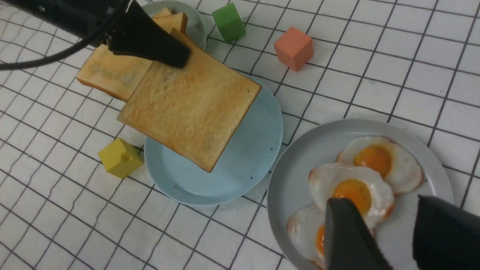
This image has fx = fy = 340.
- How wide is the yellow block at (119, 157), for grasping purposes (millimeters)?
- 51mm
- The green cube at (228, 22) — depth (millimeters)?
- 484mm
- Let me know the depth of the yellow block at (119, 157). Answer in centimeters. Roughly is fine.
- 44cm
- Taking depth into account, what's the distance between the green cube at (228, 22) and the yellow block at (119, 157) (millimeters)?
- 239mm
